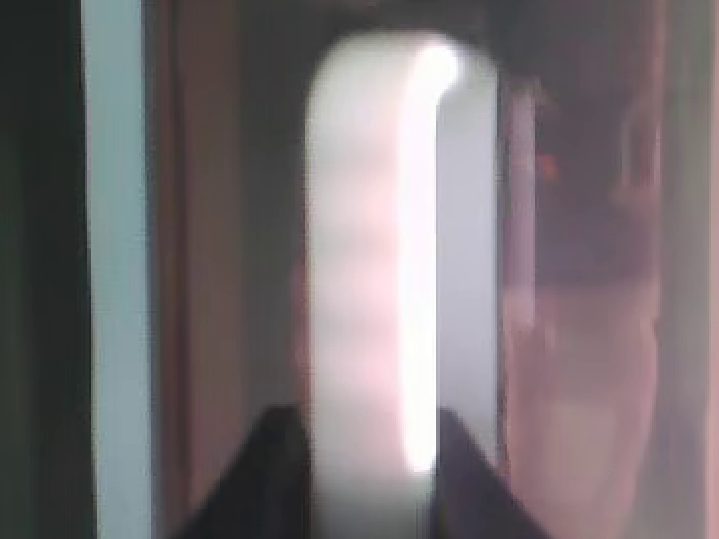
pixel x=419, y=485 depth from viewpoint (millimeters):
99
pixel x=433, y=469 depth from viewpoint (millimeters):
101
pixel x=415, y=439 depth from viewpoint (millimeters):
95
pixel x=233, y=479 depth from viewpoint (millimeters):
98
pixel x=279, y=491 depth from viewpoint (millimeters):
96
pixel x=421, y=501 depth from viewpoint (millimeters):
98
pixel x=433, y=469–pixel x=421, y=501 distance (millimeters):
4
